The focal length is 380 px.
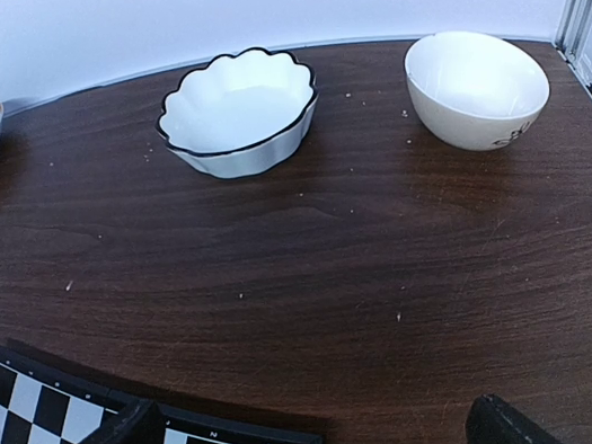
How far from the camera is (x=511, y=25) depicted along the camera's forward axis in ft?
1.278

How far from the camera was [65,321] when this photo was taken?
26.8 centimetres

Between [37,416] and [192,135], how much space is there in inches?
10.61

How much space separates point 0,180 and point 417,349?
1.650 ft

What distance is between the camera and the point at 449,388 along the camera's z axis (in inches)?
7.99

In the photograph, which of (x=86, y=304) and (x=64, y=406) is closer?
(x=64, y=406)

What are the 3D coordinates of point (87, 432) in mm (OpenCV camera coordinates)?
(-140, 139, 202)

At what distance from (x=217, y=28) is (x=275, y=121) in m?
0.186

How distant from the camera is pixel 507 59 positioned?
273 millimetres

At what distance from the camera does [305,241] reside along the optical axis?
0.274 m

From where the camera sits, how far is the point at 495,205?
264 mm

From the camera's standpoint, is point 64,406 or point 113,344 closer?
point 64,406

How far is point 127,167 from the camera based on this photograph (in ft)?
1.147

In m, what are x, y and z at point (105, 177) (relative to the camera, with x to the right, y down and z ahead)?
(-0.190, -0.044, 0.349)

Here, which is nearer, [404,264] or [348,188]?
[404,264]

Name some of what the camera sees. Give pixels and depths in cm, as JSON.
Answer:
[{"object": "scalloped white bowl", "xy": [238, 112], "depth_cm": 34.8}, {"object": "plain white bowl", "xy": [476, 88], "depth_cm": 30.2}]

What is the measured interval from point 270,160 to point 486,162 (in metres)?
0.178

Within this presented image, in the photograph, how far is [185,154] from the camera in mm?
283
